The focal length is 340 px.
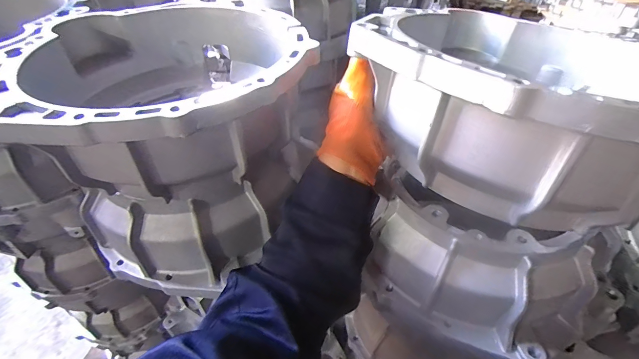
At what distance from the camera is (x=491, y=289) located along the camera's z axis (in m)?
0.342

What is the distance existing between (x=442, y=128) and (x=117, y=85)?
461mm

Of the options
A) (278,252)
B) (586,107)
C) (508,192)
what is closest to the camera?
(586,107)

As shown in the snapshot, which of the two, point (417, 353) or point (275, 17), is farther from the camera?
point (417, 353)

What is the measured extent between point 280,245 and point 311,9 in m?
0.486

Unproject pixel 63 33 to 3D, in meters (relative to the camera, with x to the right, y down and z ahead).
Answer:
(-0.347, -0.197, 0.458)

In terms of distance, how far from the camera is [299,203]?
1.152 ft

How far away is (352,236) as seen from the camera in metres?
0.341

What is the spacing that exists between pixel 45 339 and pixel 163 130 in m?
1.868

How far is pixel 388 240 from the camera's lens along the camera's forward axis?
15.49 inches

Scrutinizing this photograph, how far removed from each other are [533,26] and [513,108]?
0.311m

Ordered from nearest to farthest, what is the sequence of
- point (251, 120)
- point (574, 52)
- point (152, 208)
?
point (251, 120) < point (152, 208) < point (574, 52)

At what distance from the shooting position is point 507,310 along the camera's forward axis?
34.3 cm

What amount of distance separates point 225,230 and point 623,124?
1.207 ft

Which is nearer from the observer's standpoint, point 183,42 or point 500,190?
point 500,190

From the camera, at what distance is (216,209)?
401mm

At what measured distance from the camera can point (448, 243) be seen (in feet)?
1.142

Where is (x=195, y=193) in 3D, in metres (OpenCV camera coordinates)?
(-0.139, 0.016, 0.380)

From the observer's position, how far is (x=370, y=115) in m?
0.335

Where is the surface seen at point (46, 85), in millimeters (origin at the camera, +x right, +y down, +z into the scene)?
(-314, -108, 390)

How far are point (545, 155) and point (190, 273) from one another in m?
0.392

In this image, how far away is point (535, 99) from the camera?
0.702 feet
